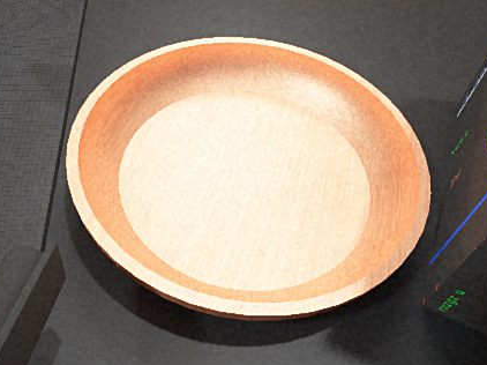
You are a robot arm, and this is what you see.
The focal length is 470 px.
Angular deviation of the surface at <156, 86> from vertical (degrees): 40
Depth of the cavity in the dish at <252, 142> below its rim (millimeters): 18
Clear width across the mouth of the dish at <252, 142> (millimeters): 119
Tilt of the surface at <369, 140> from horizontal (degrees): 44
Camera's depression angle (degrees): 51
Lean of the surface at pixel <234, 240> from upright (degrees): 90
